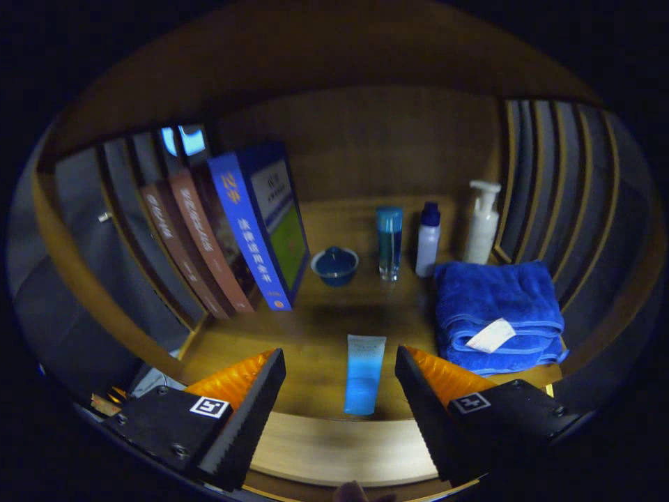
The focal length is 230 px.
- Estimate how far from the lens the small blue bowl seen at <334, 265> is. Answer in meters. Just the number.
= 0.358
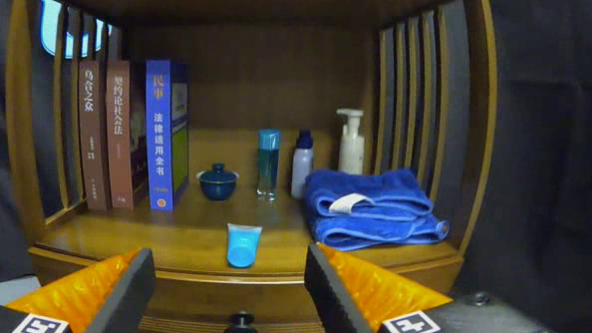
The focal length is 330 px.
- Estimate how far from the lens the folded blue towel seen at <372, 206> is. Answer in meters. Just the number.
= 0.413
